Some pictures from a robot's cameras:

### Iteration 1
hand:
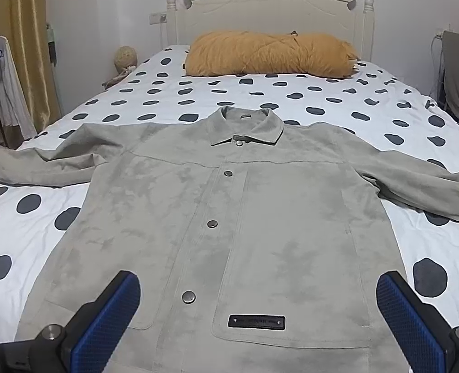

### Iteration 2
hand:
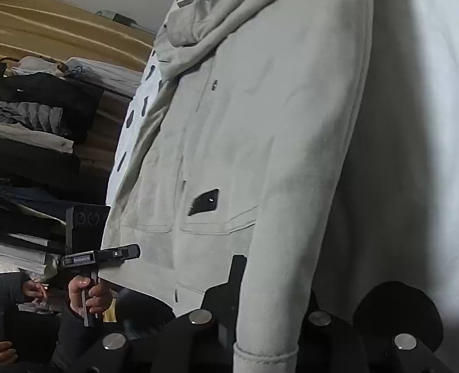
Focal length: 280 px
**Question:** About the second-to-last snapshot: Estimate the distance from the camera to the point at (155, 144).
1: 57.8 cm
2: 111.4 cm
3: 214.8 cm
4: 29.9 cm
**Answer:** 1

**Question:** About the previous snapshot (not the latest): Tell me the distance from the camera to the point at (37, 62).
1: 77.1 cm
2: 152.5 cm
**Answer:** 2

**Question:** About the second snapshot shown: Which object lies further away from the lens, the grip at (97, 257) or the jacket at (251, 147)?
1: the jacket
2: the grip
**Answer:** 2

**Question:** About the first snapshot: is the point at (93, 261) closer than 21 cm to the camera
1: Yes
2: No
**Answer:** 2

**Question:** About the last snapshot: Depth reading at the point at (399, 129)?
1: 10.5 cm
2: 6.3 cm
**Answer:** 1

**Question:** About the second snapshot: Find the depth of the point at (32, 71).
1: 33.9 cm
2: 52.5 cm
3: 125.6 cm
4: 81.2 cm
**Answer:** 3

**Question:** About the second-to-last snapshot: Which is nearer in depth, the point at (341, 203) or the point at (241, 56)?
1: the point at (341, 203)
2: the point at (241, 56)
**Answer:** 1

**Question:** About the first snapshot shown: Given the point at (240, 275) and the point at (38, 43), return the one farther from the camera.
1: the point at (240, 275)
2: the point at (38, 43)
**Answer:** 2

